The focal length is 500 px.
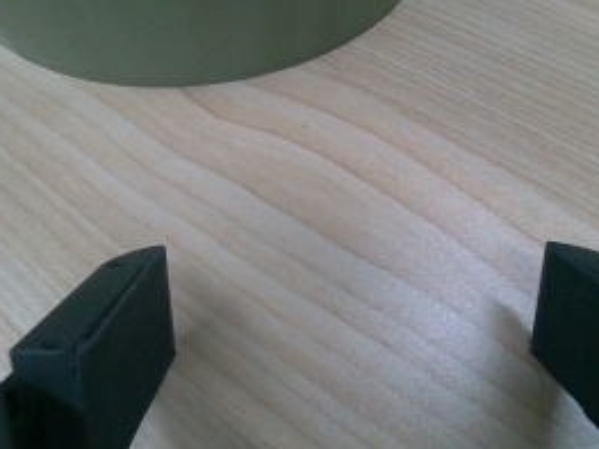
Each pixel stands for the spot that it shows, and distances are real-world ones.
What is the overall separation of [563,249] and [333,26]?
0.295 feet

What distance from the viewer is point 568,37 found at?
14.9 centimetres

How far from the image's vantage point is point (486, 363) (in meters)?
0.10

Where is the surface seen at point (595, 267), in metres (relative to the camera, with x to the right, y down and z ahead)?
(0.045, 0.007, 0.074)

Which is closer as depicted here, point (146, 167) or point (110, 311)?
point (110, 311)

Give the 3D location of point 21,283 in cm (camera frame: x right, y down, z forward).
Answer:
(-6.2, 1.3, 11.0)

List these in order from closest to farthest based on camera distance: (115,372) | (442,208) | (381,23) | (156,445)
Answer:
(115,372)
(156,445)
(442,208)
(381,23)

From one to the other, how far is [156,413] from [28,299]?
1.56 inches

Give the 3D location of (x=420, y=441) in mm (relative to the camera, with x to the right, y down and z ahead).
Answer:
(23, 41, 92)

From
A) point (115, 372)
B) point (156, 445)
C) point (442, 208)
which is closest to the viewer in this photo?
point (115, 372)

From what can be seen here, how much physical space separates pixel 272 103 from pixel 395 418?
0.284 feet

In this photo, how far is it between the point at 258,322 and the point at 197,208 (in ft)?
0.11

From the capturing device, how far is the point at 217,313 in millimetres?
106

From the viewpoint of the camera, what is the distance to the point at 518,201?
0.12m

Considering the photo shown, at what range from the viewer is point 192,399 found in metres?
0.10

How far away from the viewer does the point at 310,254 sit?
4.43 inches

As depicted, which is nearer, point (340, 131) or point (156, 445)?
point (156, 445)

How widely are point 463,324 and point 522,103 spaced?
6.8 centimetres

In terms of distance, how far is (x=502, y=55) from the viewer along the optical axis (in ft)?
0.48

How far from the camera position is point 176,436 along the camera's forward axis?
9.3 centimetres

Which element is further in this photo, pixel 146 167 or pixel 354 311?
pixel 146 167

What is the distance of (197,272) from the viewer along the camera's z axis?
4.37 inches
